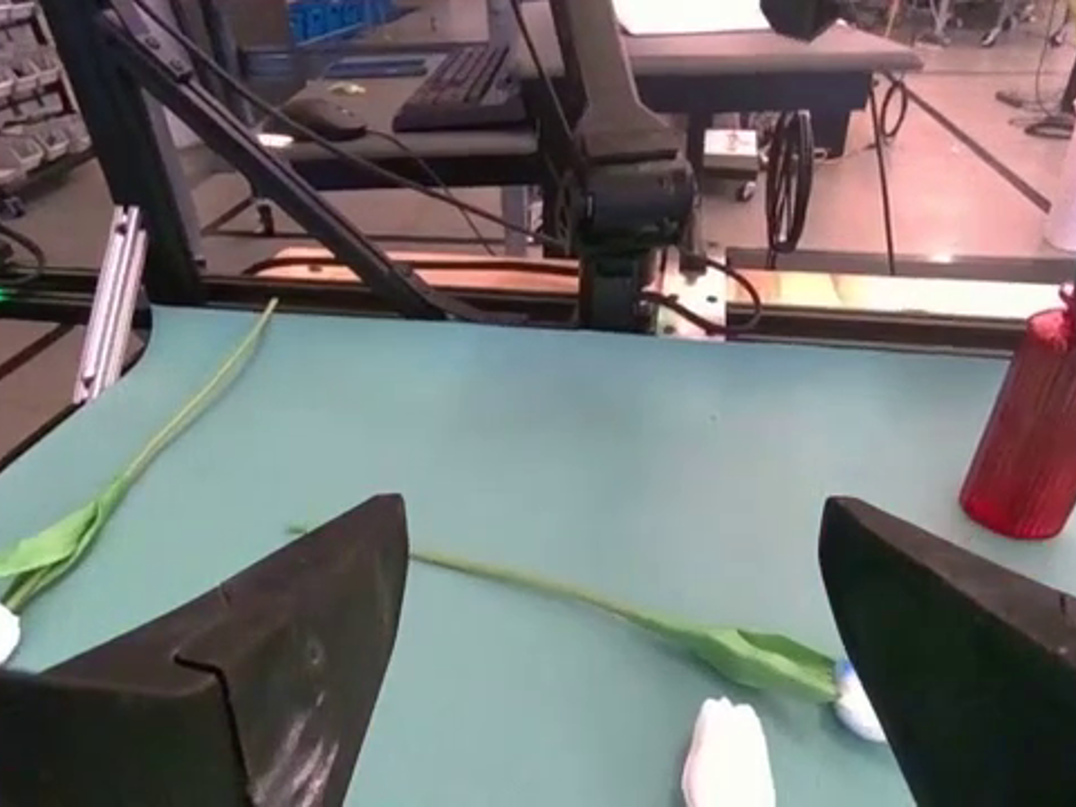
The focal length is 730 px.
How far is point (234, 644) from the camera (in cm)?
6.2
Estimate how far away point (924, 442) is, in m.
0.45
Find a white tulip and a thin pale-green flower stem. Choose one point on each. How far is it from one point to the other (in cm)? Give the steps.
White tulip: at (743, 747), depth ≈ 26.4 cm
Thin pale-green flower stem: at (25, 590), depth ≈ 36.2 cm
Difference in the image plane ≈ 33.5 cm
Depth difference = 36.2 − 26.4 = 9.8 cm
Distance = √(difference in the image plane² + depth difference²) = √(33.5² + 9.8²) = 34.9 cm
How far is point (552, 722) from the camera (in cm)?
30.6
